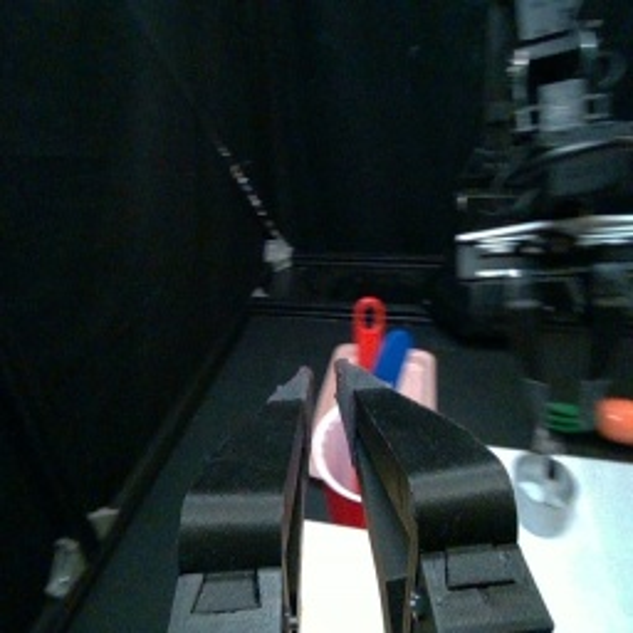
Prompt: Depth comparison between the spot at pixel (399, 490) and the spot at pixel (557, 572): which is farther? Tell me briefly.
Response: The spot at pixel (557, 572).

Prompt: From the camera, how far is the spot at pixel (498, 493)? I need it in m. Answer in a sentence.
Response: I'd say 0.072m.

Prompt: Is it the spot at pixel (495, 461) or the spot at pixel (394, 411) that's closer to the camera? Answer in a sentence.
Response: The spot at pixel (495, 461) is closest.

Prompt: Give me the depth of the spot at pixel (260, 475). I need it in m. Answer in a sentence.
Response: I'd estimate 0.078m.

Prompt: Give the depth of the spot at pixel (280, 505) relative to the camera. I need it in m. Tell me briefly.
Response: 0.072m.

